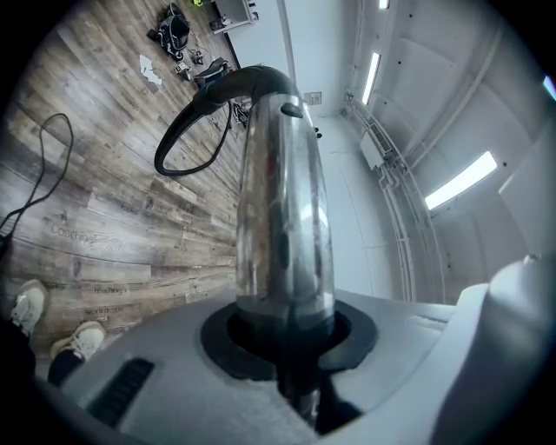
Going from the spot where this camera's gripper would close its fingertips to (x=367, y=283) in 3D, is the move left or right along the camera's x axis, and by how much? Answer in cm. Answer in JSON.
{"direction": "right", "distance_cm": 177.1}

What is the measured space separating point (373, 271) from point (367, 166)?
2603 mm

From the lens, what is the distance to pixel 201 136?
1.109 m

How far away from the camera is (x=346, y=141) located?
329.6 cm

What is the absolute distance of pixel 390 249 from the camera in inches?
93.30

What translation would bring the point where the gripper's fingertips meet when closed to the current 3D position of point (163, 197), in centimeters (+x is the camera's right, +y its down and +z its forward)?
(-78.1, -19.2, 57.1)

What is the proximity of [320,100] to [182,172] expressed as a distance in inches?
178.09

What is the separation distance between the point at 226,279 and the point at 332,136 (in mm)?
4344

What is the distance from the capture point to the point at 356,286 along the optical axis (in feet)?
7.553

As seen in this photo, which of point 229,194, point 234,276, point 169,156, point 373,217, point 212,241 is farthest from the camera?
point 373,217

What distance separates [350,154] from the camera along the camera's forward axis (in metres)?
3.156

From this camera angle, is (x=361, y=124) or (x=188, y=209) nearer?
(x=188, y=209)

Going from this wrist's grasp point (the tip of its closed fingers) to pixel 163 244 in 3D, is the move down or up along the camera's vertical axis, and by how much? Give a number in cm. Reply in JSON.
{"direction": "down", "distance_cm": 10.6}

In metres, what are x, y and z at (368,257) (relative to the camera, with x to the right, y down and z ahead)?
(1.830, 0.821, 2.420)

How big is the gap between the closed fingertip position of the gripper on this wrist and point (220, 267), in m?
1.287

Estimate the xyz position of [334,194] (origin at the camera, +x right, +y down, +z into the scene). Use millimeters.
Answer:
(1214, -578, 2921)

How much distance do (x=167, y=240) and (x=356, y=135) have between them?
4829 mm

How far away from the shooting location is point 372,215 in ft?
8.669

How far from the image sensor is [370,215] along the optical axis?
2.651 metres

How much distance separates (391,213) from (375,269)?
1.216 m

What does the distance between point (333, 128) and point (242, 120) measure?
2853 mm

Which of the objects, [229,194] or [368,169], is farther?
[368,169]

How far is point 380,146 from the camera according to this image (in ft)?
7.272

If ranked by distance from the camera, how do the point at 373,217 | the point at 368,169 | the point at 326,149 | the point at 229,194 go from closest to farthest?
1. the point at 229,194
2. the point at 373,217
3. the point at 368,169
4. the point at 326,149

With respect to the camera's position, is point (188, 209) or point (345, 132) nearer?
point (188, 209)

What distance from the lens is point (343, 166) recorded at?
3.084 meters

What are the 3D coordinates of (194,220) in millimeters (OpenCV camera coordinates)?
(-711, 11, 946)
